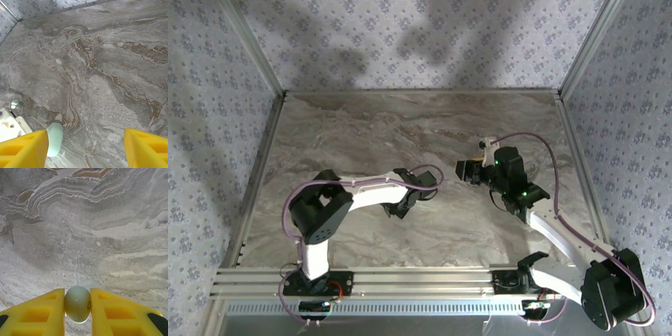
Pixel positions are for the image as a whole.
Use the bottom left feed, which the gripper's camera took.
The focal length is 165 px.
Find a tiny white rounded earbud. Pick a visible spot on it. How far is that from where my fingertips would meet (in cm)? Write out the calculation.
Where the fingertips would meet: at (76, 297), depth ≈ 9.3 cm
Tiny white rounded earbud: at (77, 304), depth ≈ 8.1 cm
Forward = object depth - fingertip depth = 8.1 - 9.3 = -1.2 cm
Right of the fingertips ≈ 0.0 cm
Down from the fingertips ≈ -0.1 cm
Total distance = √(forward² + right² + down²) = √((-1.2)² + 0.0² + (-0.1)²) = 1.2 cm
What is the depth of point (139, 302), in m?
0.091
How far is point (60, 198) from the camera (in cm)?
9.5
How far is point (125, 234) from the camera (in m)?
0.082
